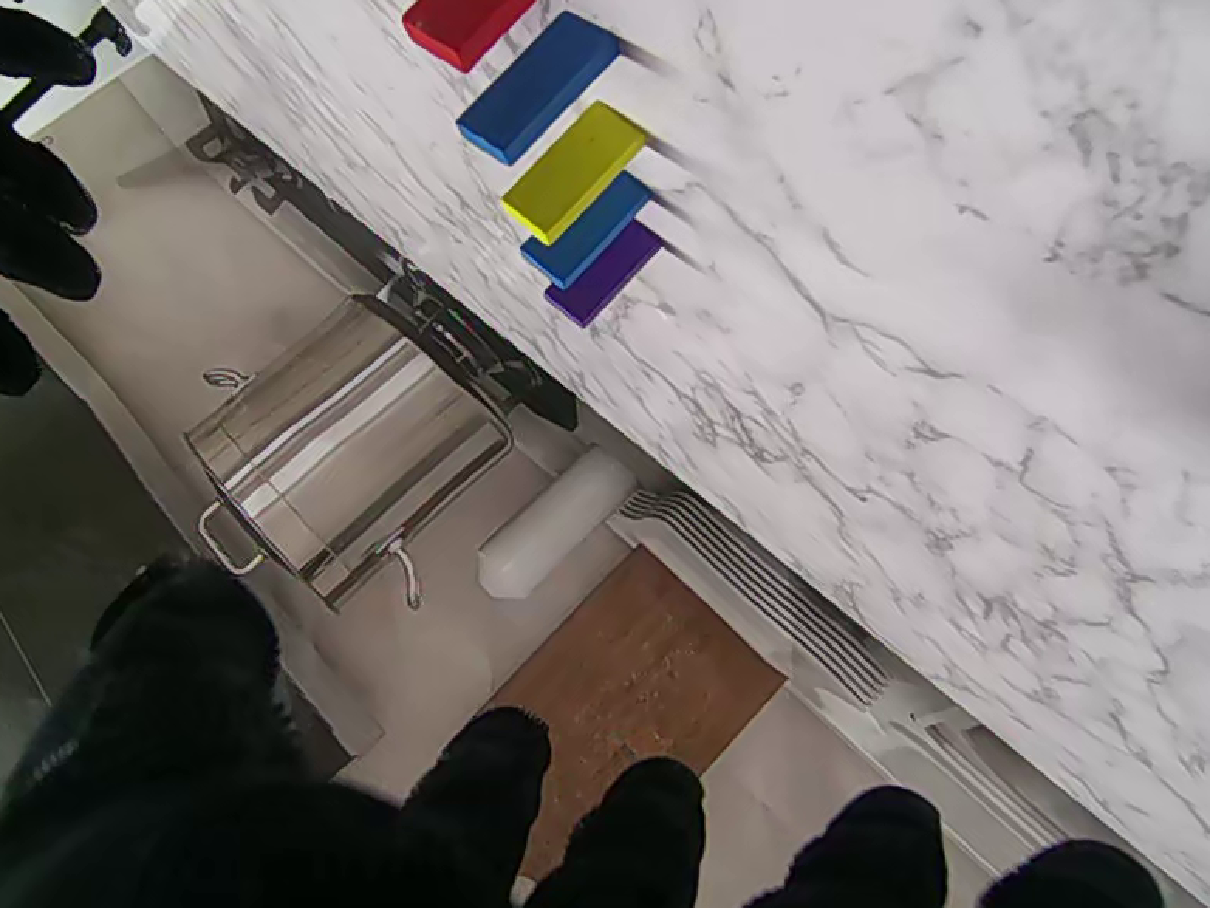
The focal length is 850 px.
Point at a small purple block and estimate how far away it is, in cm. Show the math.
Pixel: (582, 300)
Edge pixels: (563, 311), (646, 228)
Apparent size = sqrt((646 - 563)**2 + (311 - 228)**2) = 117 px
True size ~ 4.3 cm
Depth = focal length * true size / apparent size = 850 * 4.3 / 117 = 31.2 cm
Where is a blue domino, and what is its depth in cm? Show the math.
Pixel: (556, 68)
Edge pixels: (480, 147), (597, 26)
Apparent size = sqrt((597 - 480)**2 + (147 - 26)**2) = 168 px
True size ~ 4.5 cm
Depth = focal length * true size / apparent size = 850 * 4.5 / 168 = 22.8 cm
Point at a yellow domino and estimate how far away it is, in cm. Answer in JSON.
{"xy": [596, 146], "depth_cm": 25.7}
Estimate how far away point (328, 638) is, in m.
0.755
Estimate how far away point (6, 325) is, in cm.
25.2
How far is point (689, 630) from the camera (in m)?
0.716
